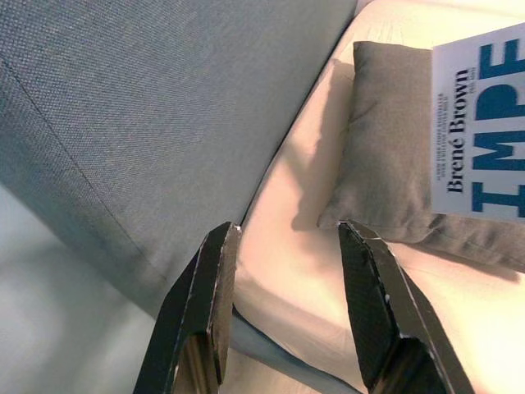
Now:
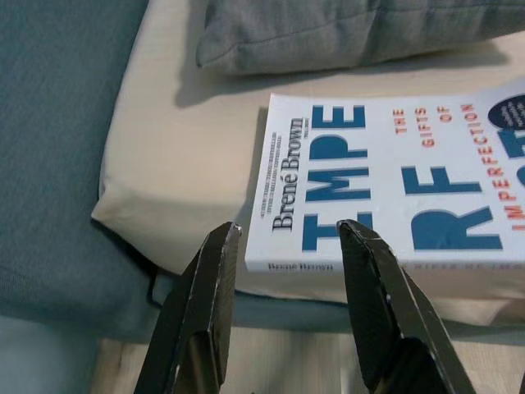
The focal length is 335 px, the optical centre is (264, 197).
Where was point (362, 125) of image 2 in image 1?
hidden
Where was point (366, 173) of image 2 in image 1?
hidden
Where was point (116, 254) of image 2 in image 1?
hidden
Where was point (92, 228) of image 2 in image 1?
hidden
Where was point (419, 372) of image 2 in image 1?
on the gripper
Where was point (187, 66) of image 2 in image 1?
[309, 201]
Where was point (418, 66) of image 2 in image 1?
[454, 263]
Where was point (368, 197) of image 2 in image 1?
hidden
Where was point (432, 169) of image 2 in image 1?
hidden
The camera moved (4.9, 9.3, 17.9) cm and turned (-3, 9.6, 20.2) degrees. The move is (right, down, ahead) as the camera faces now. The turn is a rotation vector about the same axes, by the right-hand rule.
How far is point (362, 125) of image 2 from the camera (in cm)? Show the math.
Same point in image 1: hidden, so can't triangulate
Depth by eye: about 24.6 cm
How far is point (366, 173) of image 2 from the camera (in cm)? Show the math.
Same point in image 1: hidden, so can't triangulate
Depth by eye: about 22.7 cm
